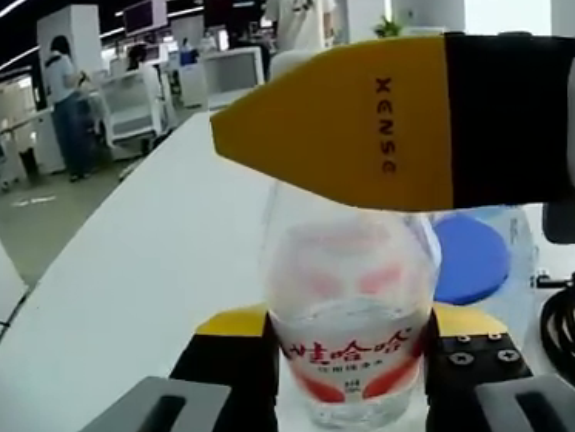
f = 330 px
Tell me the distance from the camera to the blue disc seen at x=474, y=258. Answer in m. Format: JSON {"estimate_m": 0.231}
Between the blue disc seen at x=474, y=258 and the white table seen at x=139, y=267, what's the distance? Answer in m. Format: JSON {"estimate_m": 0.314}
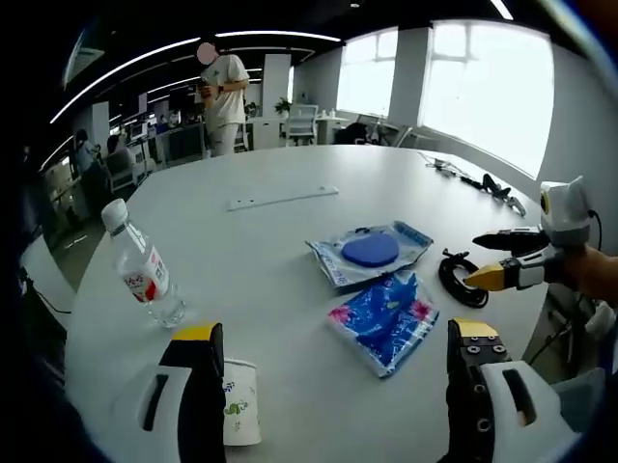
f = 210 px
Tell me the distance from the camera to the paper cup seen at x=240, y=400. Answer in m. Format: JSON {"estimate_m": 0.117}
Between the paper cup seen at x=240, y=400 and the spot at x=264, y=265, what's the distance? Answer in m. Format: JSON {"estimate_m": 0.219}
